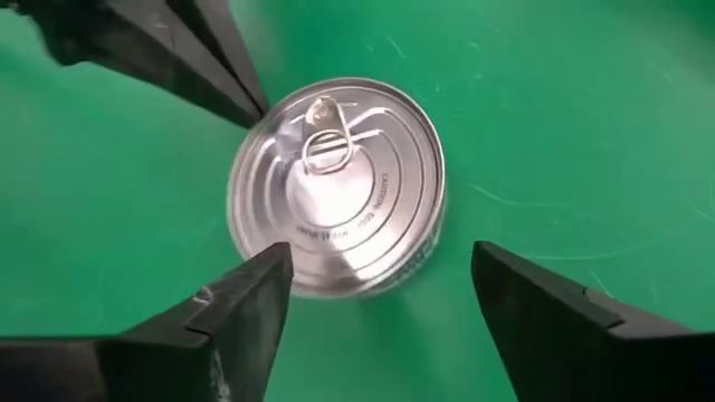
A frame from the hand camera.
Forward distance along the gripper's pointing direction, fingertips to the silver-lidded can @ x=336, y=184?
1.2in

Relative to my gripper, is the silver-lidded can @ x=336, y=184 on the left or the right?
Left

